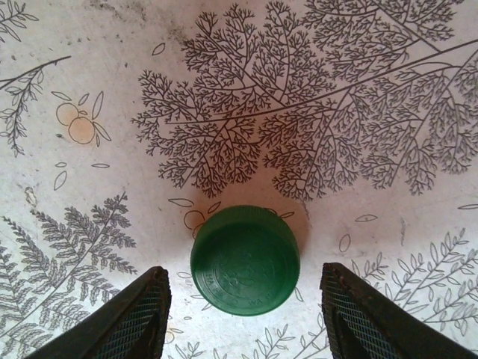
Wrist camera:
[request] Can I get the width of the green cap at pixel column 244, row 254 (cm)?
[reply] ~3.8 cm
